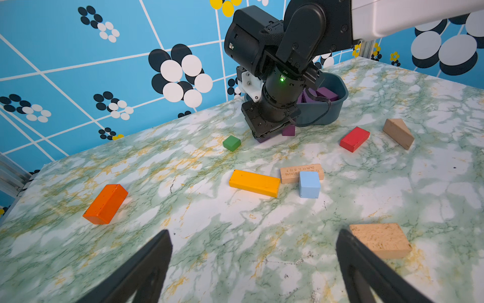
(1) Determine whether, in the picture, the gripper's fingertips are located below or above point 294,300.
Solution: In the picture, the gripper's fingertips are above point 294,300.
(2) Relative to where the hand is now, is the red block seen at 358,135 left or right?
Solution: Right, that's it.
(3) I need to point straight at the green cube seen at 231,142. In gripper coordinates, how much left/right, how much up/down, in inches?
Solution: To line the gripper up with the green cube seen at 231,142 in its own frame, it should move 1.7 in to the left and 3.6 in down.
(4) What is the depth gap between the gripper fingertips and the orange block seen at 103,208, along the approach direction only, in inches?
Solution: 5.9 in.
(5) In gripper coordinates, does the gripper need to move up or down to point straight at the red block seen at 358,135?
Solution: For pointing at the red block seen at 358,135, the required vertical shift in the end effector's frame is down.
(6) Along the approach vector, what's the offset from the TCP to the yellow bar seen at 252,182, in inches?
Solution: The yellow bar seen at 252,182: 7.1 in.
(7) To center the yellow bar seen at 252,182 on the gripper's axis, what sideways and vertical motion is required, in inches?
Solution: The sideways and vertical offset from the gripper's axis to the yellow bar seen at 252,182 is 0.2 in to the right and 4.3 in down.
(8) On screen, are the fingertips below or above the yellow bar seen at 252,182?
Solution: In the shot, the fingertips are below the yellow bar seen at 252,182.
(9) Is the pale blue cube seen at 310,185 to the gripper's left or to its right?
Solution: Right for the pale blue cube seen at 310,185.
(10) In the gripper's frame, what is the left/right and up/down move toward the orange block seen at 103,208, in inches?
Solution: To line the gripper up with the orange block seen at 103,208 in its own frame, it should move 10.0 in to the left and 5.5 in down.
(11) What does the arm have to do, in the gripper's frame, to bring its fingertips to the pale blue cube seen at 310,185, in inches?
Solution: In gripper coordinates, the offset from the fingertips to the pale blue cube seen at 310,185 is 3.8 in to the right, 3.7 in down and 5.9 in forward.
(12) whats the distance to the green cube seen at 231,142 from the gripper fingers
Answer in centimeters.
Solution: About 30.6 cm from the green cube seen at 231,142.
